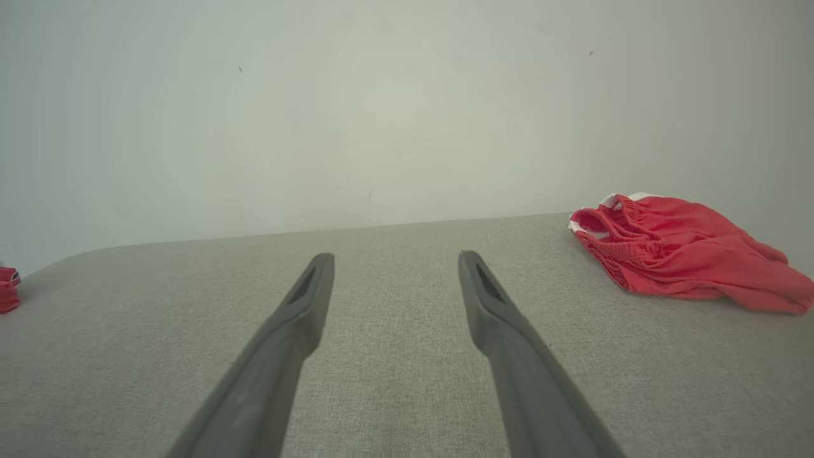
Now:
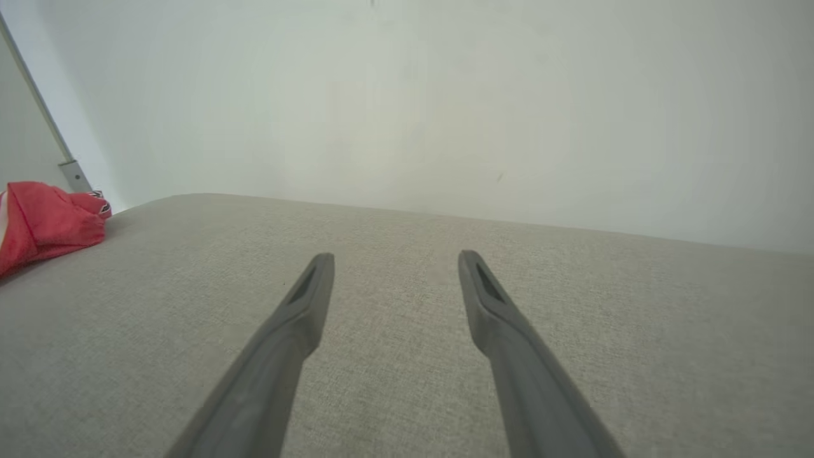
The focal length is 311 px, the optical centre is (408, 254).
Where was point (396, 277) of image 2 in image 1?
[280, 278]
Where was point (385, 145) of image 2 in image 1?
[265, 181]
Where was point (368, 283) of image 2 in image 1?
[259, 286]
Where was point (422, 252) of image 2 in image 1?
[298, 259]
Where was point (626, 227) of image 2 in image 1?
[455, 216]
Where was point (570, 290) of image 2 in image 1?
[389, 262]
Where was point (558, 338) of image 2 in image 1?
[376, 288]
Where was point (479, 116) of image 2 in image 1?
[336, 151]
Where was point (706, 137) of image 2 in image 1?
[485, 149]
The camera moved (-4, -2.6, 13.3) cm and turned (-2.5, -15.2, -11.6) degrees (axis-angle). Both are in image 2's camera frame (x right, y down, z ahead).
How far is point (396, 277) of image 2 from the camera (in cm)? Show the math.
In image 1: (280, 278)
Lens distortion: small
With the camera's turn undone = (280, 278) rotated by (2.5, 15.2, 11.6) degrees = (368, 247)
Shift in y = 247 - 277 = -30 px
Pixels from centre = 247 - 254 = -7 px
Depth = (focal length * move down - pixels from centre * move ahead) / shift = (311 * (-2.6) - (-7) * 13.3) / (-30) = (-808.6 - (-93.1)) / (-30) = -715.5 / (-30) = 23.9 cm
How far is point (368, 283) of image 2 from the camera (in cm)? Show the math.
In image 1: (259, 286)
Lens distortion: small
With the camera's turn undone = (259, 286) rotated by (2.5, 15.2, 11.6) degrees = (349, 250)
Shift in y = 250 - 283 = -33 px
Pixels from centre = 250 - 254 = -4 px
Depth = (focal length * move down - pixels from centre * move ahead) / shift = (311 * (-2.6) - (-4) * 13.3) / (-33) = (-808.6 - (-53.2)) / (-33) = -755.4 / (-33) = 22.9 cm
